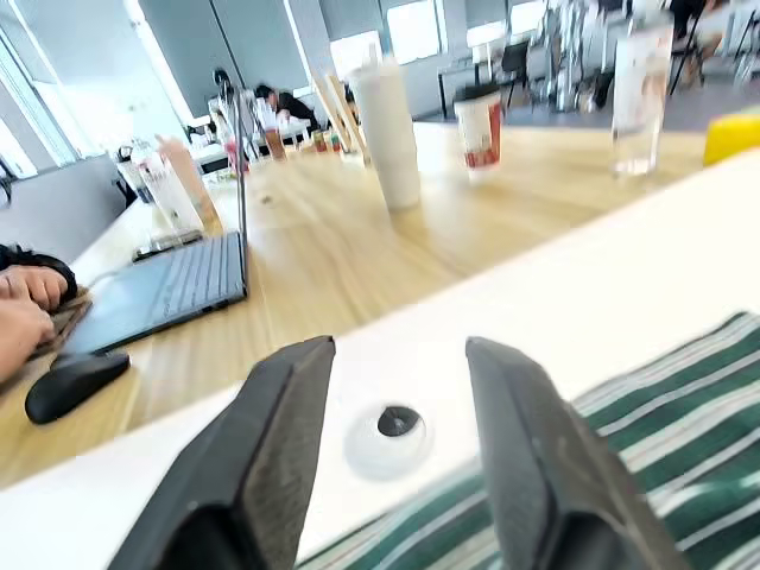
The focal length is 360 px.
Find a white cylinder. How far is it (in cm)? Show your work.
Pixel: (378, 88)
Endpoints: (366, 142), (413, 129)
Apparent span = √((413 - 366)² + (142 - 129)²) = 49 px
Physical span ≈ 6.8 cm
Depth = focal length · physical span / apparent span = 360 · 6.8 / 49 = 50.0 cm
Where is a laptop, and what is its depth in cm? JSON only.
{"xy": [172, 287], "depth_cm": 48.3}
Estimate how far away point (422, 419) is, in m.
0.227
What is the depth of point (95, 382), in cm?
34.5
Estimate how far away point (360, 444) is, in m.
0.223
